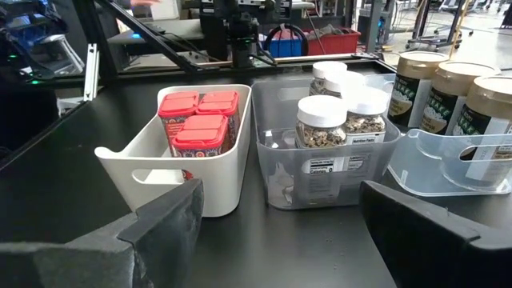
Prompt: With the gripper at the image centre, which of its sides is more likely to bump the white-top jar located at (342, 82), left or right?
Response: right

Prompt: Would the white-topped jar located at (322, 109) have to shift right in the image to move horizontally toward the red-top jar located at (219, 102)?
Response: no

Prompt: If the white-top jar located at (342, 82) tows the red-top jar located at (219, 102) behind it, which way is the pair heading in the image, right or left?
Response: right

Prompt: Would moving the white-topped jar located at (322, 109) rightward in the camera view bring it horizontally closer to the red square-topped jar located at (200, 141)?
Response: no

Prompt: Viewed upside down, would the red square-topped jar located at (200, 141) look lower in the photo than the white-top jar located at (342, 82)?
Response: no

